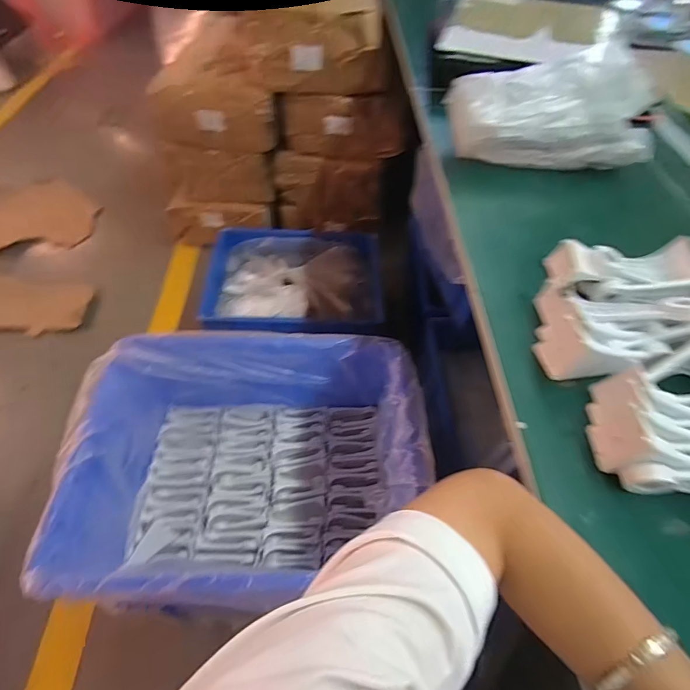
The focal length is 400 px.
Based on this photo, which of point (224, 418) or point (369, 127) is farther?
point (369, 127)

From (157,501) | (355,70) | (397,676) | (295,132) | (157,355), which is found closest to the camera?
(397,676)

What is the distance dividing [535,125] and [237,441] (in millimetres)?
794

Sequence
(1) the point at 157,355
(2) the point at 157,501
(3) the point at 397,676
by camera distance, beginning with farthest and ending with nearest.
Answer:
1. (2) the point at 157,501
2. (1) the point at 157,355
3. (3) the point at 397,676

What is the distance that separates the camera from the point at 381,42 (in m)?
1.164

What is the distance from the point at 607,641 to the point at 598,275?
13.50 inches

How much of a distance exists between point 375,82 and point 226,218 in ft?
2.419

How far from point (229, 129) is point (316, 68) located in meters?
0.344

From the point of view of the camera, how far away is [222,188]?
150.6 cm

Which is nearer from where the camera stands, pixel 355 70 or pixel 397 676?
pixel 397 676

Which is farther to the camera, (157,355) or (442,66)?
(442,66)

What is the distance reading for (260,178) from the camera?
148.9 cm

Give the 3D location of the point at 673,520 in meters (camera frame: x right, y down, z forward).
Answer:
(0.266, 0.142, 0.322)

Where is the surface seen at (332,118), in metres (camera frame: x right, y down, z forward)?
(-0.042, -0.752, 1.318)

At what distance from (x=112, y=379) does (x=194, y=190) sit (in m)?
1.071

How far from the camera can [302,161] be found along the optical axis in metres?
1.446

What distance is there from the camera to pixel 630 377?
13.11 inches

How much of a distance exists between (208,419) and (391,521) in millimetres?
749

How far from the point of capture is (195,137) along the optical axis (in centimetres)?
133.9

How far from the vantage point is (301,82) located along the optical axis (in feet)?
4.046

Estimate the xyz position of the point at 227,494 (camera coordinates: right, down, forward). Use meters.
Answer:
(-0.244, 0.310, 0.826)

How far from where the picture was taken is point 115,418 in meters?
0.663

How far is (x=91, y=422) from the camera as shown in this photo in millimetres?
626
